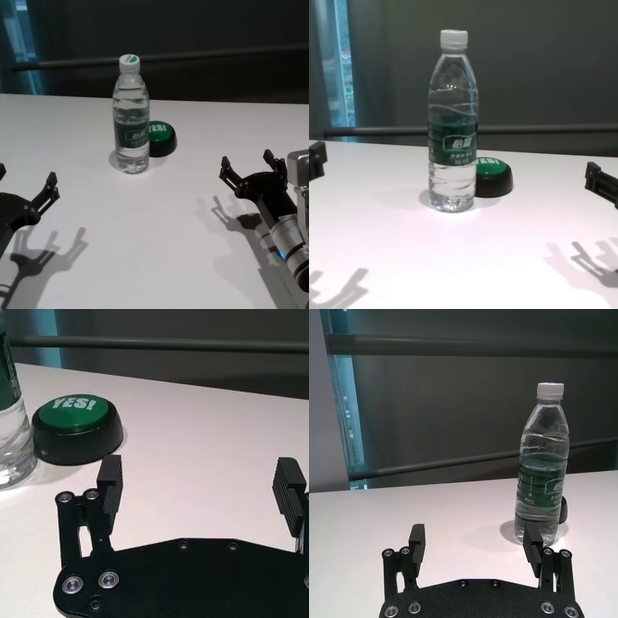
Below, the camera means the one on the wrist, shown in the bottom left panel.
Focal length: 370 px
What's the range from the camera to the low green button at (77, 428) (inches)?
12.4
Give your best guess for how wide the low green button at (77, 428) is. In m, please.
0.078
